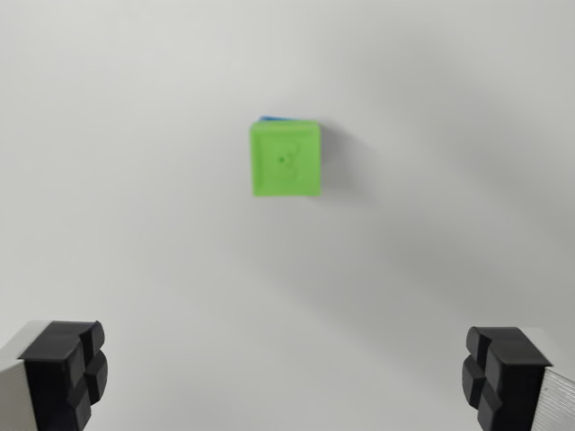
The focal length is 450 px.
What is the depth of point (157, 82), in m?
0.437
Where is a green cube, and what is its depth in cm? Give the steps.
Location: (286, 147)
Opposite edges: (252, 158), (320, 158)
Size in the image = 320 − 252 = 68 px
Real size ≈ 5.3 cm
Distance from the camera = focal length × real size / size in the image = 450 × 5.3 / 68 = 35.1 cm
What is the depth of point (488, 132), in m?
0.451
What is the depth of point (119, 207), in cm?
47.1
